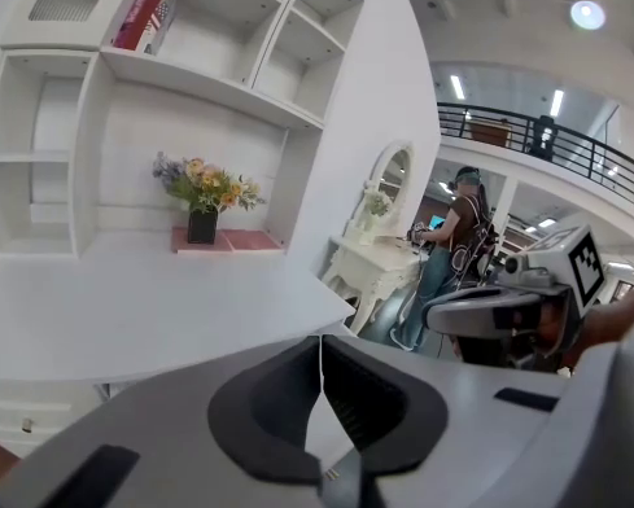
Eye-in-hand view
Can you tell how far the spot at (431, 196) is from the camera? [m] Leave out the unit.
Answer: 4.160
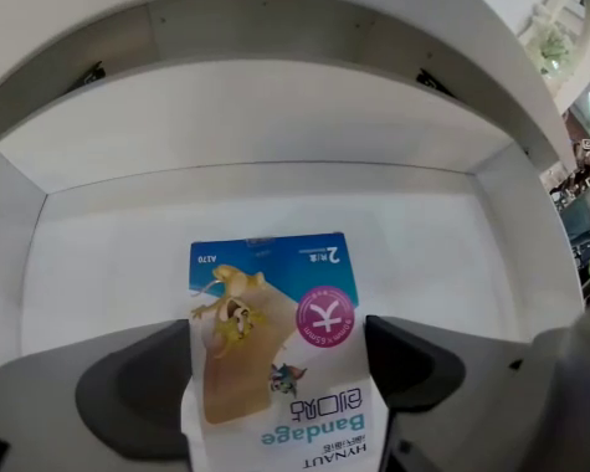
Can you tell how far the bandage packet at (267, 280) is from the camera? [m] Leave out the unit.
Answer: 0.094
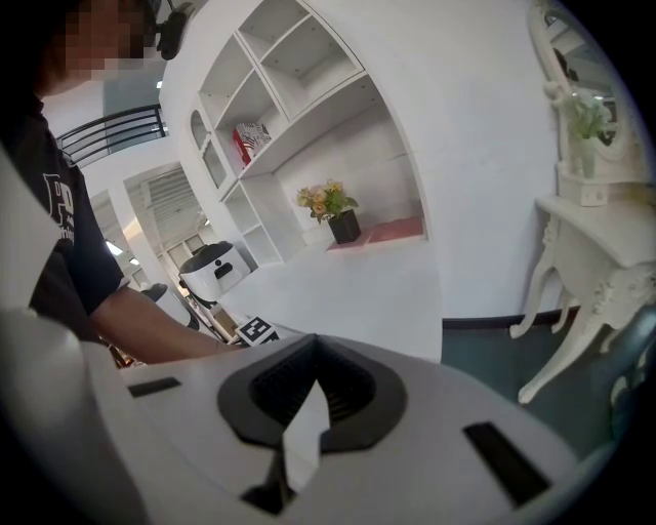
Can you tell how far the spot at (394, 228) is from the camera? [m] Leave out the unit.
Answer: 0.579
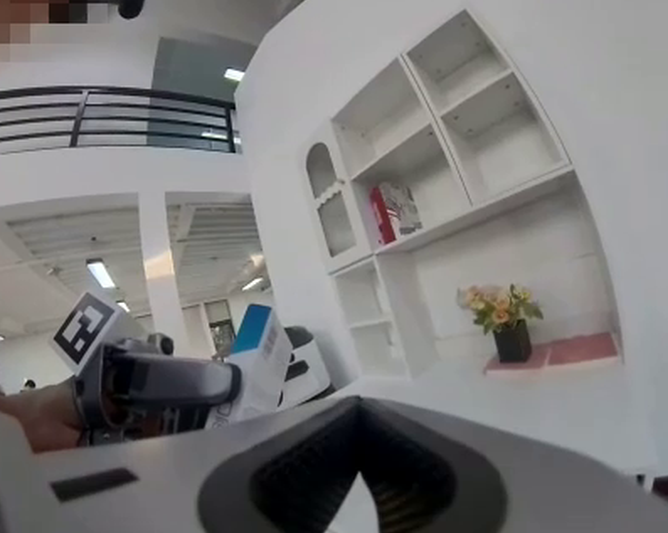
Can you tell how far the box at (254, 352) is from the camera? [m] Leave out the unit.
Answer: 0.161
